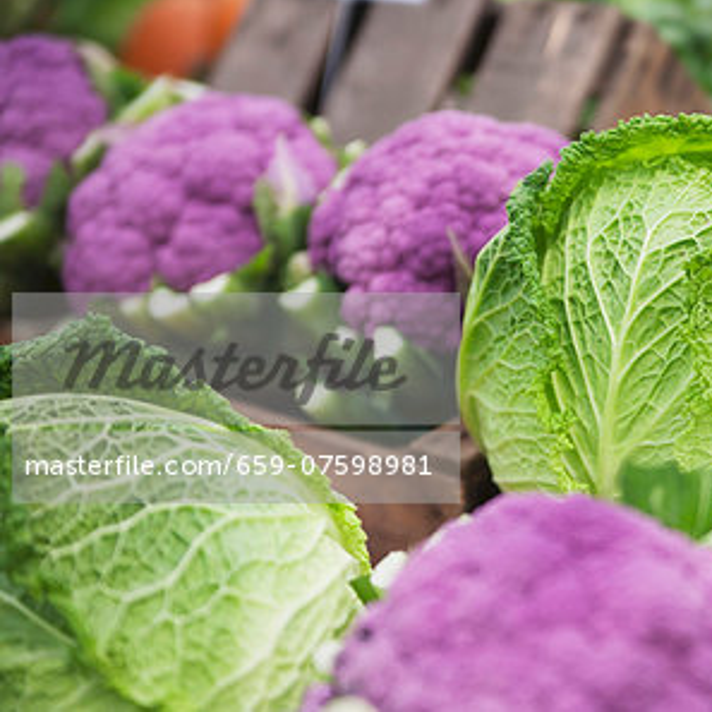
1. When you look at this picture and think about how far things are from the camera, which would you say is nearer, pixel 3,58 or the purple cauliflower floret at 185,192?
The purple cauliflower floret at 185,192
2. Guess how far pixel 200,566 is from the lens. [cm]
Approximately 55.6 cm
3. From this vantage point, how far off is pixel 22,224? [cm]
Approximately 88.7 cm
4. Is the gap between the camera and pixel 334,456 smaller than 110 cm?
Yep
